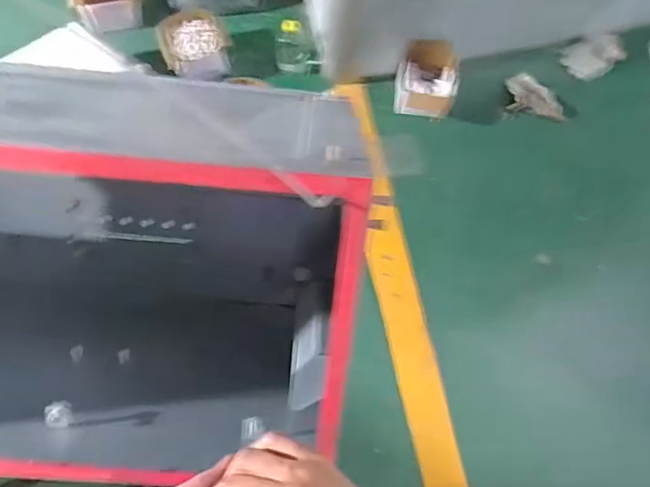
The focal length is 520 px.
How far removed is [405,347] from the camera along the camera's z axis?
4.231 ft

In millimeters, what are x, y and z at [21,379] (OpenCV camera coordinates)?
(-443, 199, 761)

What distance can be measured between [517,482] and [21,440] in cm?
92.4

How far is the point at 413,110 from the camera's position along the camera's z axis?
1390 millimetres

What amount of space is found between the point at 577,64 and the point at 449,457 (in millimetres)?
1172

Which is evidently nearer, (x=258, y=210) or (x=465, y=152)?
(x=258, y=210)

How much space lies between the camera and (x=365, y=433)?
4.163ft

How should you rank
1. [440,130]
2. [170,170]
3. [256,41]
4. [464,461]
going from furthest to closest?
[256,41], [440,130], [464,461], [170,170]

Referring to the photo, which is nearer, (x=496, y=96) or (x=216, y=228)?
(x=216, y=228)

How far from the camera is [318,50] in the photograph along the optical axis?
58.80 inches

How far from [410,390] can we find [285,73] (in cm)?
94.8

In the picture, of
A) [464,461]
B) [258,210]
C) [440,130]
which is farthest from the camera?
[440,130]

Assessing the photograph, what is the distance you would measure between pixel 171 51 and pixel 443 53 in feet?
2.39

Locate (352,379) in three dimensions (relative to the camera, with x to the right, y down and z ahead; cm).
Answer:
(7.0, 34.2, 130.4)

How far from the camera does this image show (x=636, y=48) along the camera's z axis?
1.61 meters

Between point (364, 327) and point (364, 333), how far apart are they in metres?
0.01

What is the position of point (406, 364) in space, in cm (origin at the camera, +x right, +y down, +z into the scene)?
(20.1, 29.9, 128.1)

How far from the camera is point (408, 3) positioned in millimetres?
1377

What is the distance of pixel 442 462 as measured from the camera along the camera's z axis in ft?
4.02

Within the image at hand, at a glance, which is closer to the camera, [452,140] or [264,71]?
[452,140]

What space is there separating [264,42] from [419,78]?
0.48m

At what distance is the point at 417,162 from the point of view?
1.42 metres

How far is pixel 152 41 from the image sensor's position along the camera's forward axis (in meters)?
1.42
